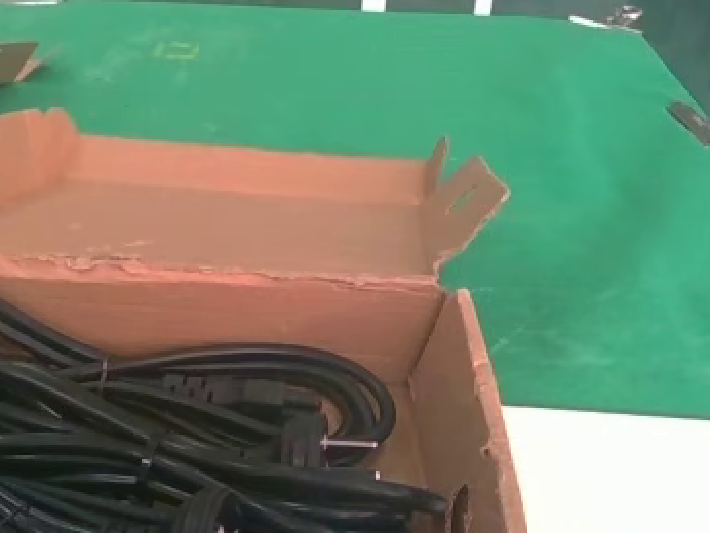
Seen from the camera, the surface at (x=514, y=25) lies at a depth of 785 millimetres.
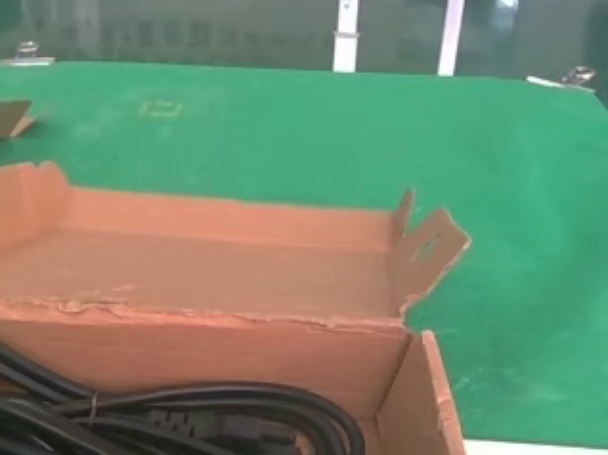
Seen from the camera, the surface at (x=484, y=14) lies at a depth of 3943 millimetres.
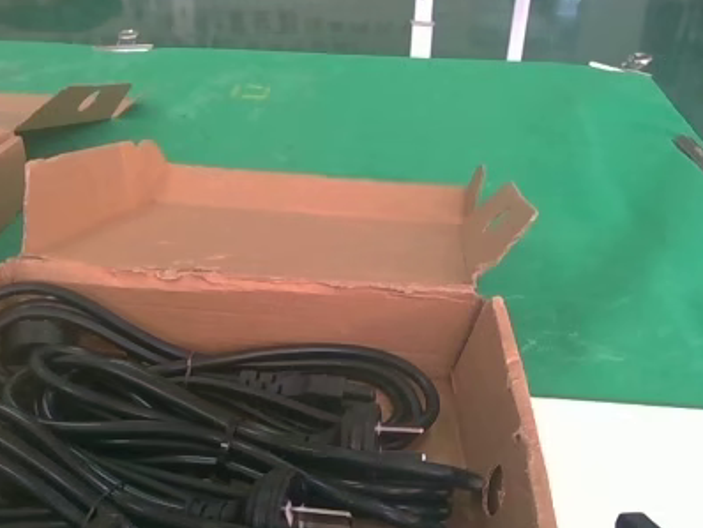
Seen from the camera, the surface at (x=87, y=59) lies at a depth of 783 millimetres.
